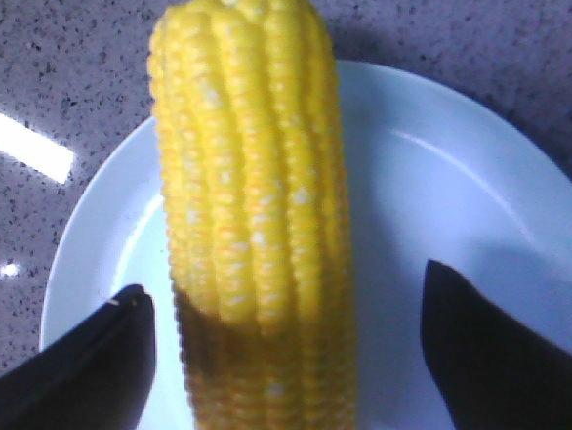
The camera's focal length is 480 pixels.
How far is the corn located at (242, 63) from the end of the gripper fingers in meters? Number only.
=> 0.061
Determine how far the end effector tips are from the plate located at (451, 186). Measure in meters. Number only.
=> 0.066
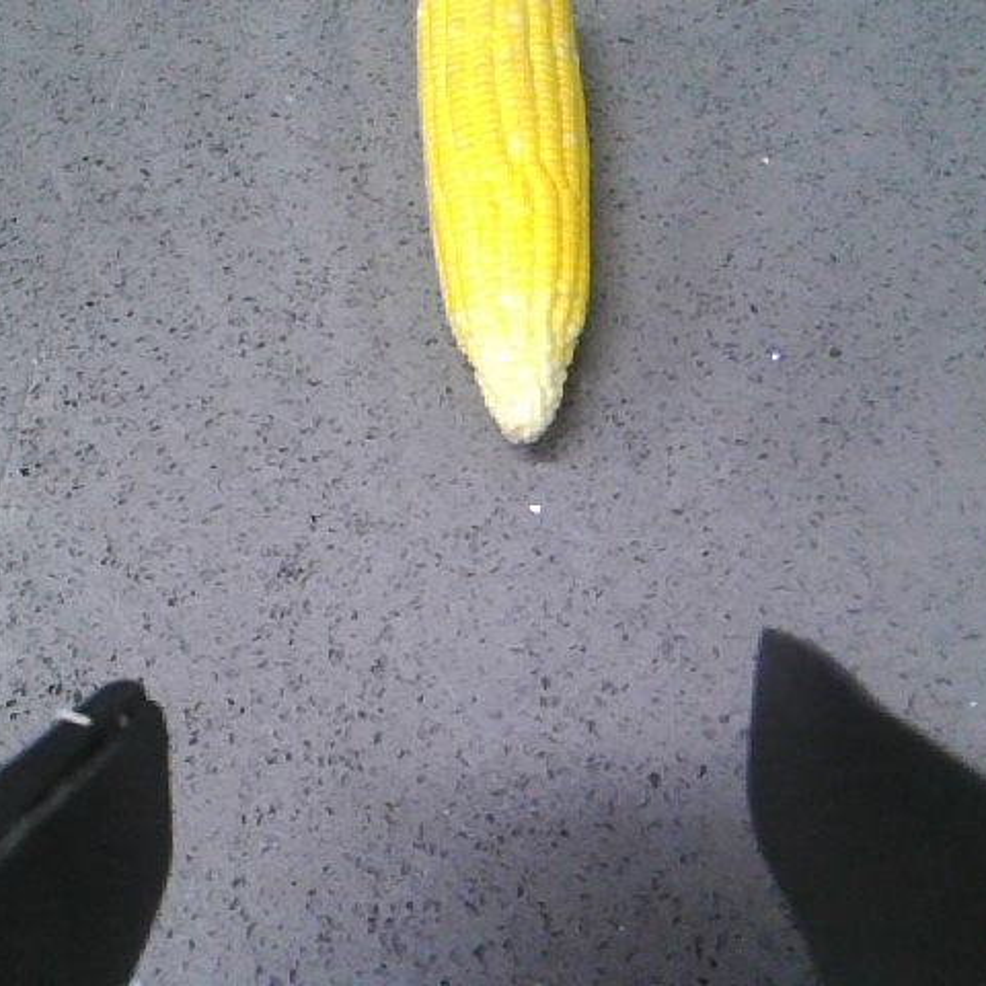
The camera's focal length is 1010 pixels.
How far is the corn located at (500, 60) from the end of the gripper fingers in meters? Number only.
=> 0.237
